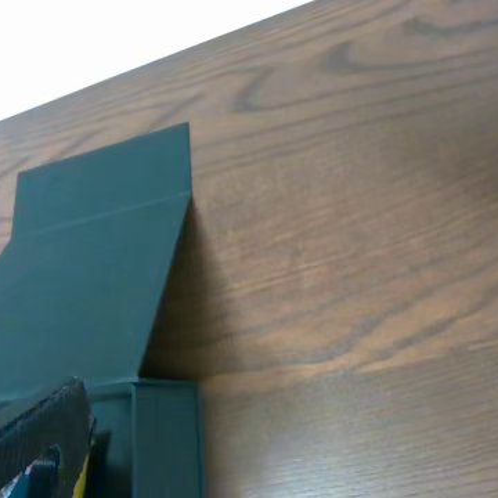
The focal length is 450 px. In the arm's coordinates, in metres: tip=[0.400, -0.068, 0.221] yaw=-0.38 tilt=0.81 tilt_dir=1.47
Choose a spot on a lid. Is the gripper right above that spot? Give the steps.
Lid: at (57, 317)
Where the gripper would land: (395, 410)
Error right in the image: about -0.236 m
Error up in the image: about 0.062 m
Image right, in the arm's axes = (cos(yaw), sin(yaw)) = (cos(-0.38), sin(-0.38)) = (0.929, -0.371)
Image up, in the arm's axes = (-sin(yaw), cos(yaw)) = (0.371, 0.929)
Move = error right * image right + error up * image up = -0.236 * (0.929, -0.371) + 0.062 * (0.371, 0.929) = (-0.196, 0.145) m
Target = tip + move = (0.400, -0.068) + (-0.196, 0.145) = (0.204, 0.077) m
Distance to move = sqrt((-0.196)^2 + 0.145^2) = 0.244 m
Lined up (within 0.02 m)? 0.244 >= 0.02, so no
